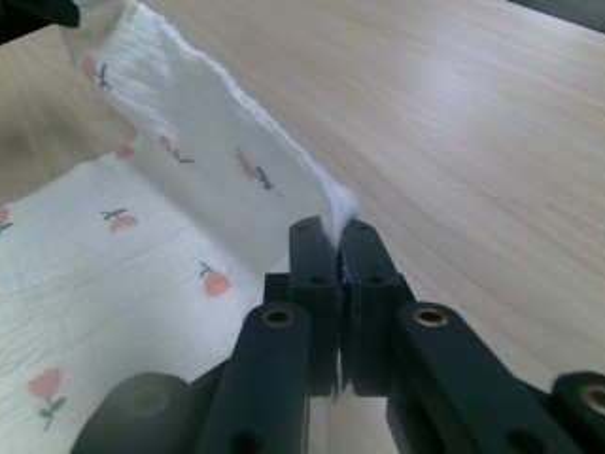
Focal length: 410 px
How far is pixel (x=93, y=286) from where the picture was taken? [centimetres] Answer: about 23.6 centimeters
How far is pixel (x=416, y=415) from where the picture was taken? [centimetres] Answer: about 6.5 centimeters
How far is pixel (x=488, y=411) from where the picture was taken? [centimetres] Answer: about 4.9 centimeters
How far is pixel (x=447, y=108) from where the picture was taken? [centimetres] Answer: about 29.3 centimeters
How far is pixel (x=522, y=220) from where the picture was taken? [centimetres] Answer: about 23.0 centimeters
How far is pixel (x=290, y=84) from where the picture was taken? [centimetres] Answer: about 33.5 centimeters
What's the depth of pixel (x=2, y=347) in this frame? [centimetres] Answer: about 21.9 centimeters
